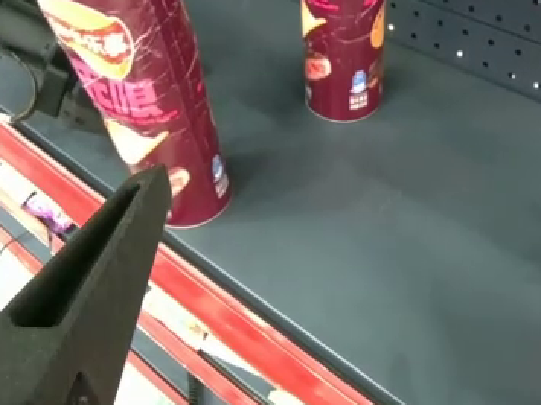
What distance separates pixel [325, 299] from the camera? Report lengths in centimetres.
31.9
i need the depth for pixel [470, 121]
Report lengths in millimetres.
409
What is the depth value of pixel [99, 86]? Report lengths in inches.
10.2
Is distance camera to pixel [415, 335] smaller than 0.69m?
yep
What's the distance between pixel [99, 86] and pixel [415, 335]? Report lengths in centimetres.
22.4
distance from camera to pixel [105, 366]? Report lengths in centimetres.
8.9
